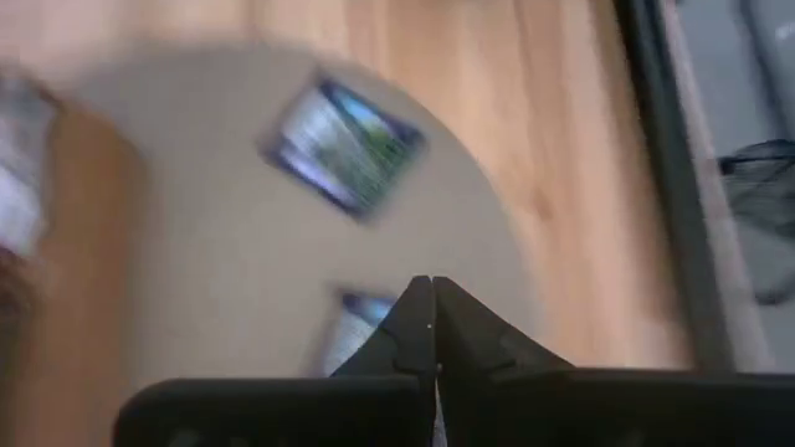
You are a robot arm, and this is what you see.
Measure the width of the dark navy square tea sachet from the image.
~0.08 m.
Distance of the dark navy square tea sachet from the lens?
~0.23 m.
